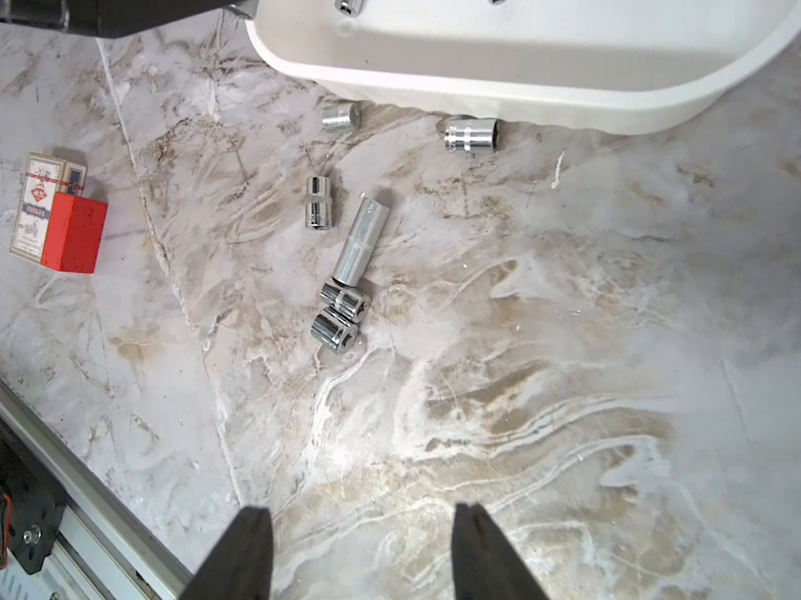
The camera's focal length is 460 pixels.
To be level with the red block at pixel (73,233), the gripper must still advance twenty-nine centimetres.
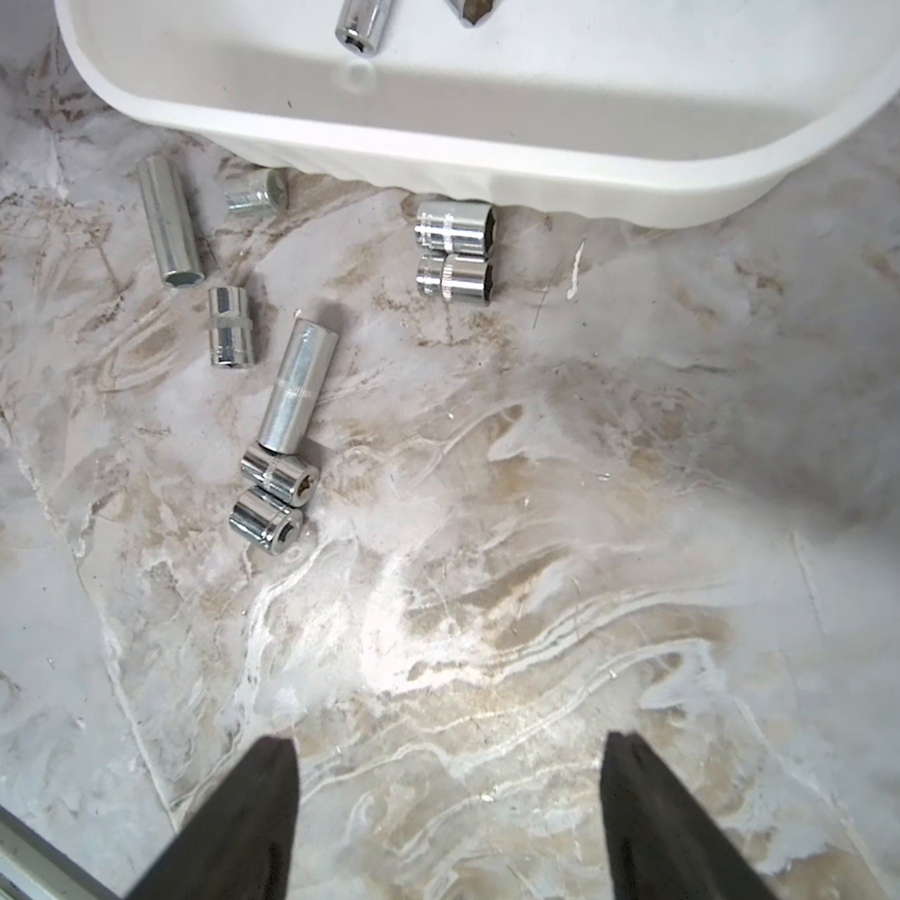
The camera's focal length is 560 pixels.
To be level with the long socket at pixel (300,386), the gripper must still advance fourteen centimetres.
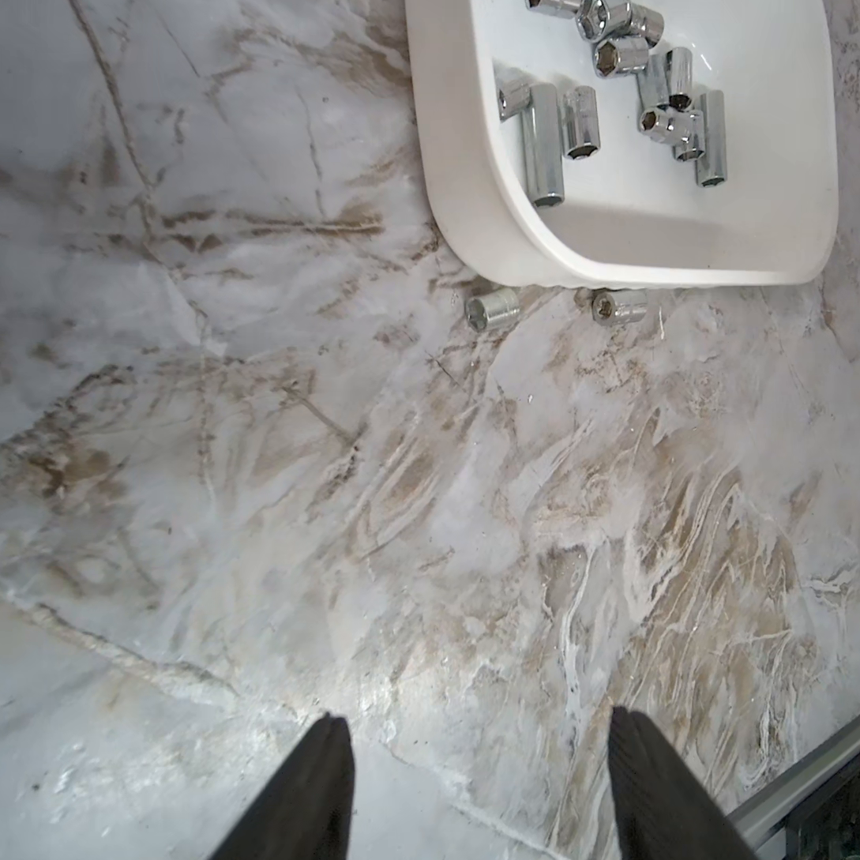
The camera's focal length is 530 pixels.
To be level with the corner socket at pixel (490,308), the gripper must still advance sixteen centimetres.
